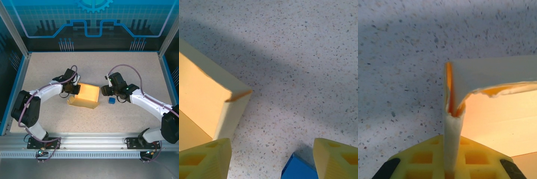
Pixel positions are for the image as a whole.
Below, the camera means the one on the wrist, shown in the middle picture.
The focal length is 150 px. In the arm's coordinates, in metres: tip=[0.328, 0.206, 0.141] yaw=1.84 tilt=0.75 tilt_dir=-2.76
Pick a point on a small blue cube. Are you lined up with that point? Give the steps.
Small blue cube: at (299, 169)
Spot straight below the gripper: (281, 138)
Offset right in the picture ≈ 0.021 m
Offset up in the picture ≈ -0.036 m
Picture right, in the arm's axes = (cos(yaw), sin(yaw)) = (cos(1.84), sin(1.84)) = (-0.266, 0.964)
Picture up, in the arm's axes = (-sin(yaw), cos(yaw)) = (-0.964, -0.266)
Move = offset right × picture right + offset up × picture up = 0.021 × (-0.266, 0.964) + (-0.036) × (-0.964, -0.266) = (0.029, 0.030) m
Goal = tip + move = (0.328, 0.206) + (0.029, 0.030) = (0.357, 0.236) m
Length of the move = √(0.029² + 0.030²) = 0.042 m
Lined up (within 0.02 m)? 0.042 ≥ 0.02, so no
